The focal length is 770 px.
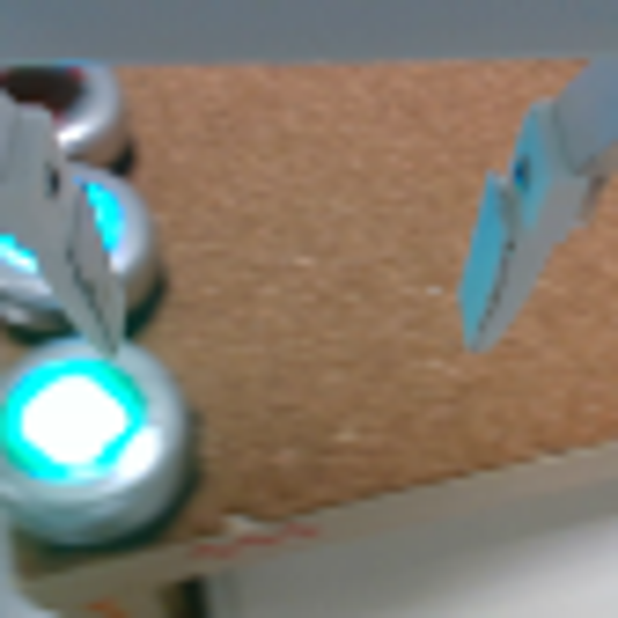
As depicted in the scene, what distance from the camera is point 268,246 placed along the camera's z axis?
1.087 feet

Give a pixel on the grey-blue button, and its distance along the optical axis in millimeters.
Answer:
(136,239), 287 millimeters

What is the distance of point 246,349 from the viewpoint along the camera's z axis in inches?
11.99

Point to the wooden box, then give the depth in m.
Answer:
(334,408), 0.291 m

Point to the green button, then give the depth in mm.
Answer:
[77, 415], 248 mm

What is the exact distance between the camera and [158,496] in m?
0.250

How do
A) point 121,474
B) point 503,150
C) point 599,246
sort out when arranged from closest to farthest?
point 121,474 → point 599,246 → point 503,150

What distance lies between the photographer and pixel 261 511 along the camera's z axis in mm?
270

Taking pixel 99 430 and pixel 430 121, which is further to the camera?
pixel 430 121

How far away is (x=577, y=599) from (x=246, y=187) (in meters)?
0.239

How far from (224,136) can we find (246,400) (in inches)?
5.47

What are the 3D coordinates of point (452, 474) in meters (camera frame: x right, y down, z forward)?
(0.049, 0.059, 0.279)

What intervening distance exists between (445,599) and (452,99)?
23.7 cm

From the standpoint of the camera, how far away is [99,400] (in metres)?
0.251

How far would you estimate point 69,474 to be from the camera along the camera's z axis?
9.46 inches

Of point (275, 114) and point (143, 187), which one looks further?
point (275, 114)

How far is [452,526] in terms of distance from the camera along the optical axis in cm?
37.2

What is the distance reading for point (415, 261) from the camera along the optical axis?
0.328 metres

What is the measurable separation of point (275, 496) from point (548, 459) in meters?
0.100

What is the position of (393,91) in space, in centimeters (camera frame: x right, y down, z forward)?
(3.8, -10.8, 38.3)
